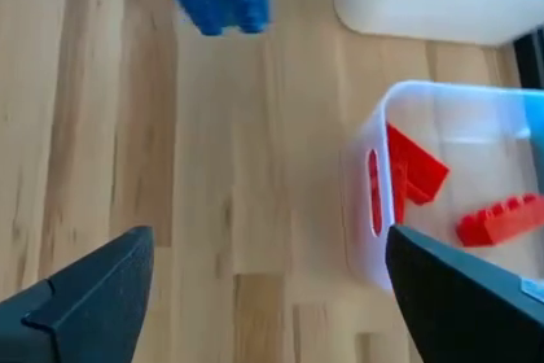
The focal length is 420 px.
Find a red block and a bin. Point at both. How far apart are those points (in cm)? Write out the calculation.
Red block: at (525, 214), depth ~ 31.9 cm
Bin: at (391, 3), depth ~ 31.9 cm
Gap across the image ~ 19.1 cm
Depth gap = 31.9 - 31.9 = 0.0 cm
Straight-line distance = sqrt(gap across the image**2 + depth gap**2) = sqrt(19.1**2 + 0.0**2) = 19.1 cm
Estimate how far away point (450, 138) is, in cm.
36.3
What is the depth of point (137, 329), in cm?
9.6
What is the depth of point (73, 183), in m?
0.295
